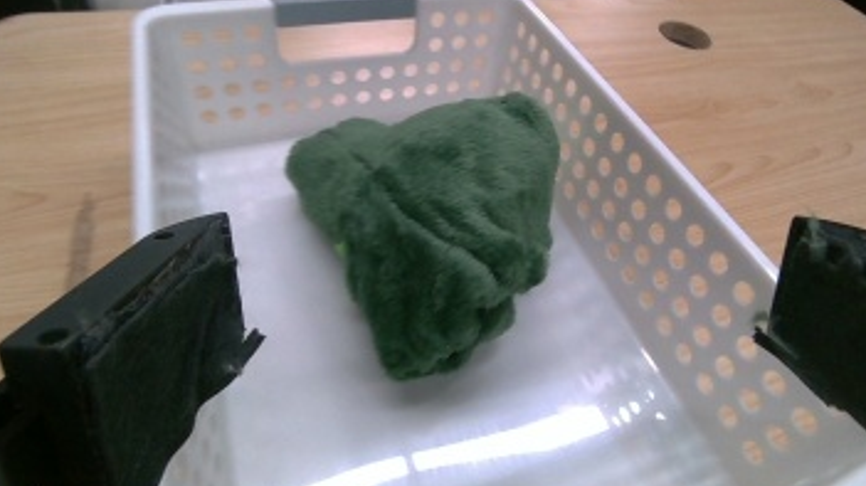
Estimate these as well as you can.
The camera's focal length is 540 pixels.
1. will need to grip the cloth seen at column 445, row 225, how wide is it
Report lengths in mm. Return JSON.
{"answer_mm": 107}
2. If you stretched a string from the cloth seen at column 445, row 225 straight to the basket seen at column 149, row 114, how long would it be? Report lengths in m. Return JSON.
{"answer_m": 0.124}
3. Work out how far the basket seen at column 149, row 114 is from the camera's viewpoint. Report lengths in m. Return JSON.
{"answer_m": 0.207}
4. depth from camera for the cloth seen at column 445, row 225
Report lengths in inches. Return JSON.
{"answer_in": 7.8}
